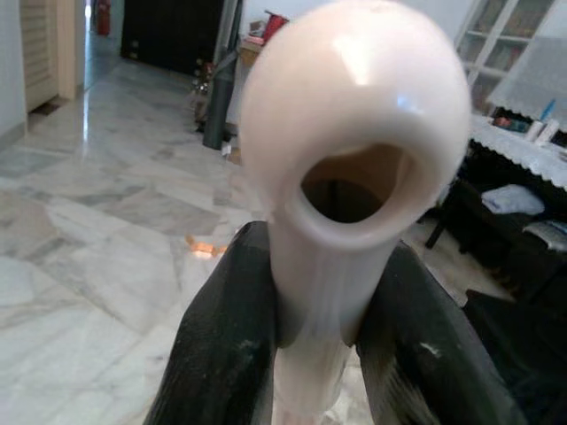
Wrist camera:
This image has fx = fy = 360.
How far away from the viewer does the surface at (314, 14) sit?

approximately 5.7 cm

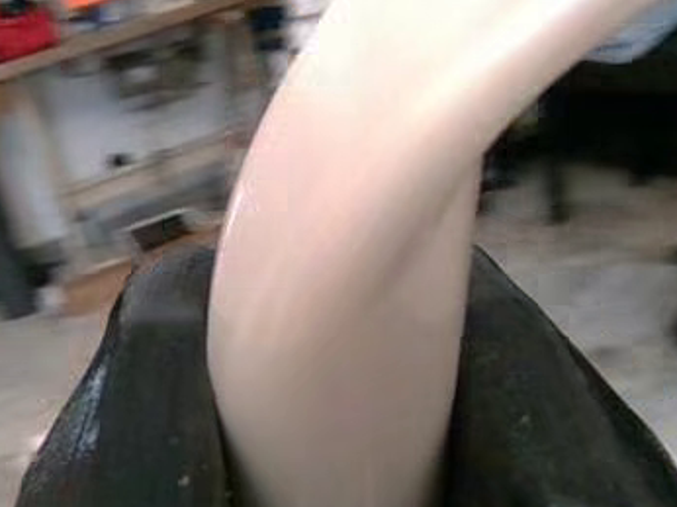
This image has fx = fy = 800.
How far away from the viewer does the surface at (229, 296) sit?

approximately 6.1 cm

